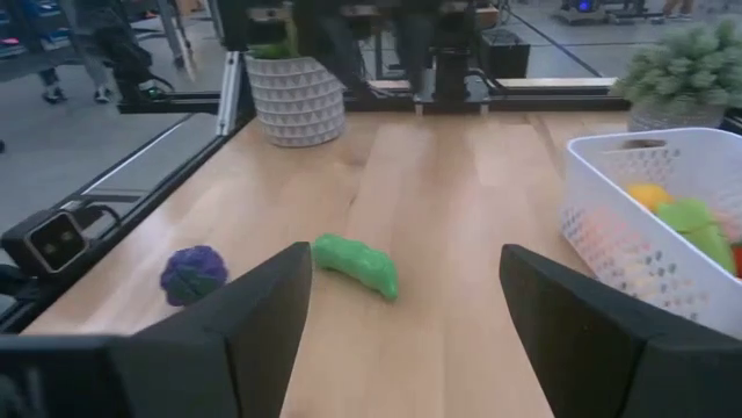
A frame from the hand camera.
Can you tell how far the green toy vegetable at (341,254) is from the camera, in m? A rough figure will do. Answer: The green toy vegetable at (341,254) sits about 0.31 meters away.
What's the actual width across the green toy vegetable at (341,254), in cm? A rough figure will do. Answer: About 3 centimeters, judging by the image.
